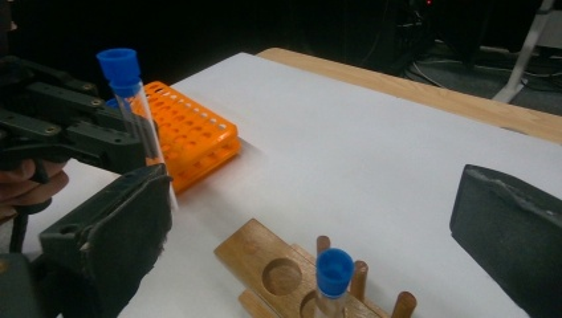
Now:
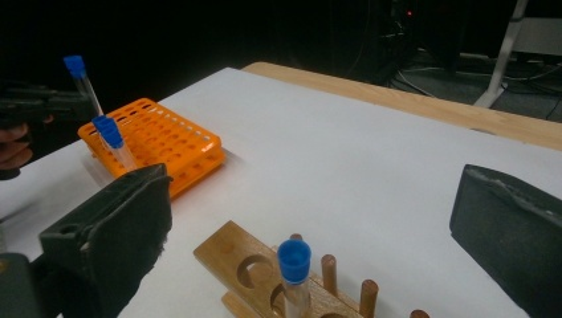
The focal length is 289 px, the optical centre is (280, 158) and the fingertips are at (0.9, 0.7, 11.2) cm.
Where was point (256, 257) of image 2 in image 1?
[282, 261]
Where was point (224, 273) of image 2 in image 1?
[248, 277]
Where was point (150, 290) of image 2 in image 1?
[163, 285]
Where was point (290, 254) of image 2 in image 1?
[330, 265]
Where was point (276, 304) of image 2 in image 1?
[304, 312]
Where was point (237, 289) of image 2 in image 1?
[263, 295]
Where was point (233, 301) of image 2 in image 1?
[251, 301]
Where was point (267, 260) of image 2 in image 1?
[294, 264]
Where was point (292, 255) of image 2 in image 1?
[332, 266]
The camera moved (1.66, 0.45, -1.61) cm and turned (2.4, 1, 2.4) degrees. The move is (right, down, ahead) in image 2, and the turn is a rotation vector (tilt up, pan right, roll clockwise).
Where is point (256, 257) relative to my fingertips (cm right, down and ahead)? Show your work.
Match in image 1: (282, 261)
Lens distortion: small
With the camera's turn undone = (282, 261) rotated by (-2.4, -1, -2.4) degrees = (282, 275)
Shift in x = 282 − 256 = 26 px
Pixels from centre = 282 − 280 = 2 px
Depth = (focal length × move right − pixels from centre × move ahead) / shift = (289 × 1.66 − 2 × (-1.61)) / 26 = (479.74 − (-3.22)) / 26 = 482.96 / 26 = 18.6 cm
Right of the camera = (x − centre x) × depth / focal length = (256 − 280) × 18.6 / 289 = -1.5 cm
Down from the camera = (y − centre y) × depth / focal length = (257 − 158) × 18.6 / 289 = 6.4 cm
Offset = (right, down, depth) − fingertips = (-1.5, 6.4, 18.6) − (0.9, 0.7, 11.2) = (-2.4, 5.7, 7.4) cm
Is that point where the fingertips would close? no
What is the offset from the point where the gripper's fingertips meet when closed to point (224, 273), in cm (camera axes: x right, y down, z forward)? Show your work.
Match in image 1: (248, 277)
Lens distortion: small
With the camera's turn undone = (248, 277) rotated by (-2.4, -1, -2.4) degrees = (248, 293)
Shift in x = 248 − 224 = 24 px
Pixels from centre = 248 − 280 = -32 px
Depth = (focal length × move right − pixels from centre × move ahead) / shift = (289 × 1.66 − (-32) × (-1.61)) / 24 = (479.74 − 51.52) / 24 = 428.22 / 24 = 17.8 cm
Right of the camera = (x − centre x) × depth / focal length = (224 − 280) × 17.8 / 289 = -3.4 cm
Down from the camera = (y − centre y) × depth / focal length = (273 − 158) × 17.8 / 289 = 7.1 cm
Offset = (right, down, depth) − fingertips = (-3.4, 7.1, 17.8) − (0.9, 0.7, 11.2) = (-4.3, 6.4, 6.6) cm
Is that point where the fingertips would close? no
